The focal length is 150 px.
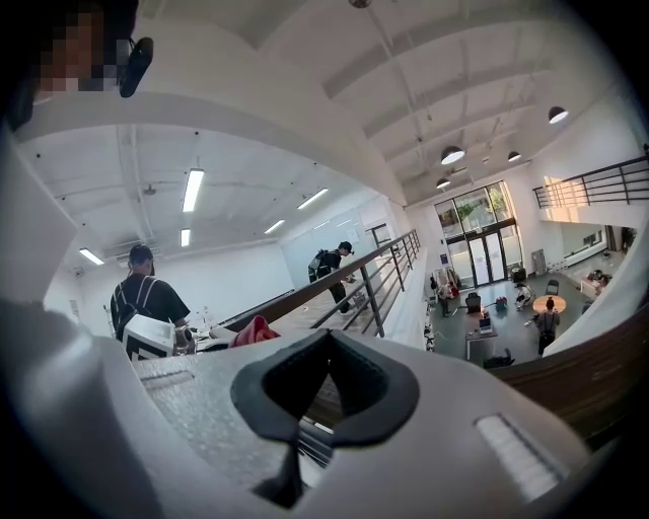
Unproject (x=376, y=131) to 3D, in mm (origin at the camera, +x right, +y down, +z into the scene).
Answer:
(1060, -2818, 2833)

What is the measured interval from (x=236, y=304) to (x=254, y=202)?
3.761 m

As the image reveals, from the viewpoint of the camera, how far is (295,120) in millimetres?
1044

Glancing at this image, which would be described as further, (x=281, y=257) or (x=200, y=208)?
(x=281, y=257)

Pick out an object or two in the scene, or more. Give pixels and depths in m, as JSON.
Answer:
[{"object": "cloth", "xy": [254, 331], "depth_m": 0.174}]

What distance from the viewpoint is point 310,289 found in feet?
2.870

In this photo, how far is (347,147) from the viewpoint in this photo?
1909 millimetres

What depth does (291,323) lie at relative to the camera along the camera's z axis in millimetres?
3052

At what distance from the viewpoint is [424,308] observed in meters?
3.599

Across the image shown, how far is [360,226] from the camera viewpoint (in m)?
4.728

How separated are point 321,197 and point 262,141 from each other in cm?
448.4

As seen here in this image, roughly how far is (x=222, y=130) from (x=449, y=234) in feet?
25.562

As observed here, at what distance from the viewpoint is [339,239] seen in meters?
5.191

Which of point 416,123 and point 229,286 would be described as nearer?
point 416,123

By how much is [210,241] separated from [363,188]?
18.308ft

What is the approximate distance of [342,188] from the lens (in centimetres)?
485.9

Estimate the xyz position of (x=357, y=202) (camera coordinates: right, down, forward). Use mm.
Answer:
(879, -1699, 4700)

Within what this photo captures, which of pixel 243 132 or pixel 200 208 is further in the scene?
pixel 200 208
